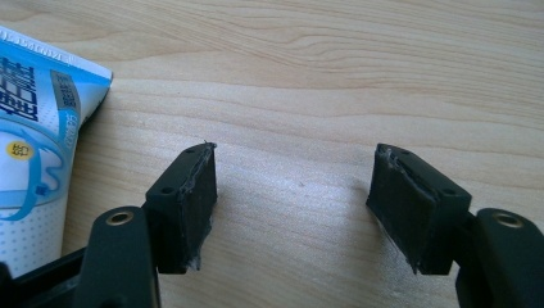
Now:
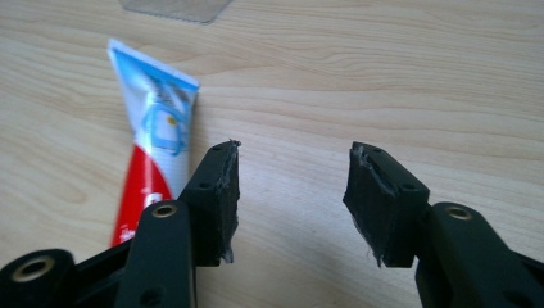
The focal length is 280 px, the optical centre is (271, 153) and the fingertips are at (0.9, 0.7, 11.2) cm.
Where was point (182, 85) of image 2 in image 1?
[81, 77]
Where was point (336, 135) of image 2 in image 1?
[305, 155]
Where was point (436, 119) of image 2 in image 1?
[440, 132]
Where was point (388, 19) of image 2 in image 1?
out of view
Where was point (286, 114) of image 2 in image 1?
[235, 123]
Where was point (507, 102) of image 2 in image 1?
[525, 108]
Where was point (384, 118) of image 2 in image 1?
[371, 130]
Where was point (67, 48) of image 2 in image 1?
out of view
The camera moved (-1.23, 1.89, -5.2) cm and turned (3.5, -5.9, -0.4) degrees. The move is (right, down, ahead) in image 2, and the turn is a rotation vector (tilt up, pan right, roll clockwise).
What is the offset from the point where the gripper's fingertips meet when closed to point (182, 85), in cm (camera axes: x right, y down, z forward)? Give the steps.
Match in image 1: (81, 77)
Lens distortion: small
Without the rotation = (81, 77) rotated by (-3.5, 5.9, 0.4) degrees = (123, 98)
Shift in x = 123 − 182 = -59 px
Pixels from centre = 123 − 271 = -148 px
Depth = (focal length × move right − pixels from centre × move ahead) / shift = (280 × (-1.23) − (-148) × (-5.2)) / (-59) = (-344.4 − 769.6) / (-59) = -1114 / (-59) = 18.9 cm
Right of the camera = (x − centre x) × depth / focal length = (182 − 271) × 18.9 / 280 = -6.0 cm
Down from the camera = (y − centre y) × depth / focal length = (85 − 153) × 18.9 / 280 = -4.6 cm
From the fingertips = (right, down, depth) − fingertips = (-6.0, -4.6, 18.9) − (0.9, 0.7, 11.2) = (-6.9, -5.3, 7.7) cm
Would the fingertips close on that exact spot? no
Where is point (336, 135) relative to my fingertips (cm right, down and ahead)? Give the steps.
Match in image 1: (305, 155)
Lens distortion: small
Without the rotation = (305, 155) rotated by (-3.5, 5.9, 0.4) degrees = (335, 173)
Shift in y = 173 − 135 = 38 px
Pixels from centre = 173 − 153 = 20 px
Depth = (focal length × move down − pixels from centre × move ahead) / shift = (280 × 1.89 − 20 × (-5.2)) / 38 = (529.2 − (-104)) / 38 = 633.2 / 38 = 16.7 cm
Right of the camera = (x − centre x) × depth / focal length = (336 − 271) × 16.7 / 280 = 3.9 cm
Down from the camera = (y − centre y) × depth / focal length = (135 − 153) × 16.7 / 280 = -1.1 cm
From the fingertips = (right, down, depth) − fingertips = (3.9, -1.1, 16.7) − (0.9, 0.7, 11.2) = (3.0, -1.8, 5.5) cm
Would the fingertips close on that exact spot? no
